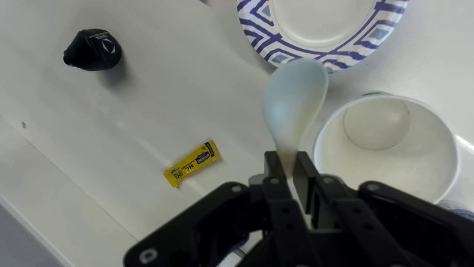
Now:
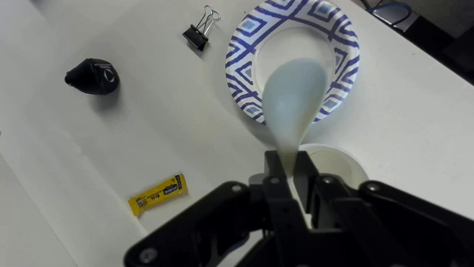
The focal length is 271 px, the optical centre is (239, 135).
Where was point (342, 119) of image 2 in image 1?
[393, 50]
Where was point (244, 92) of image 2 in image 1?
[265, 37]
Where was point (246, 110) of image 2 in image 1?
[271, 61]
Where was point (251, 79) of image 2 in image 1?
[271, 19]
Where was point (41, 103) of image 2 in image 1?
[51, 87]
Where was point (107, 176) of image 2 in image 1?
[137, 152]
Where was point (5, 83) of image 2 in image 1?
[10, 72]
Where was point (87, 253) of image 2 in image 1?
[138, 224]
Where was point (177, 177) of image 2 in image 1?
[207, 144]
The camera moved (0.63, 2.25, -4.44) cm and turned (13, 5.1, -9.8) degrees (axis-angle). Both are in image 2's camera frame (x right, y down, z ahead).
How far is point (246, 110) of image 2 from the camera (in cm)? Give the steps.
Match in image 1: (271, 61)
Lens distortion: small
With the camera's turn undone = (271, 61) rotated by (-13, -5.1, 9.8) degrees = (253, 128)
Parallax in y = 128 - 110 = 18 px
Pixels from centre = 128 - 135 = -7 px
Depth = (focal length × move down - pixels from centre × move ahead) / parallax = (271 × 2.25 - (-7) × (-4.44)) / 18 = (609.75 - 31.08) / 18 = 578.67 / 18 = 32.1 cm
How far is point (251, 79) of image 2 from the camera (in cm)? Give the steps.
Match in image 1: (271, 19)
Lens distortion: small
With the camera's turn undone = (271, 19) rotated by (-13, -5.1, 9.8) degrees = (258, 91)
Parallax in y = 91 - 79 = 12 px
Pixels from centre = 91 - 135 = -44 px
Depth = (focal length × move down - pixels from centre × move ahead) / parallax = (271 × 2.25 - (-44) × (-4.44)) / 12 = (609.75 - 195.36) / 12 = 414.39 / 12 = 34.5 cm
